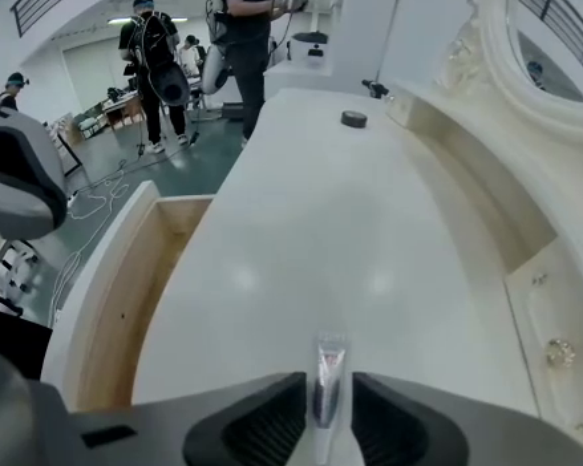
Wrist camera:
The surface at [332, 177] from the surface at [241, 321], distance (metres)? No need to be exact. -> 0.19 metres
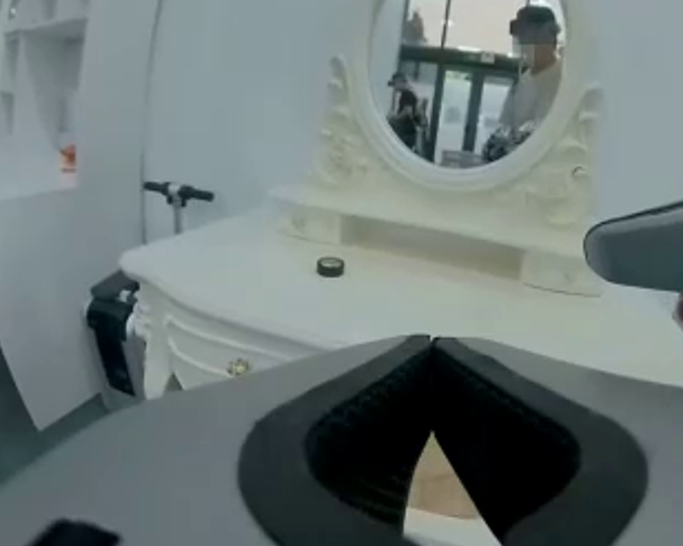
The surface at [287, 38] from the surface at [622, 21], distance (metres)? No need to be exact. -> 0.83 metres
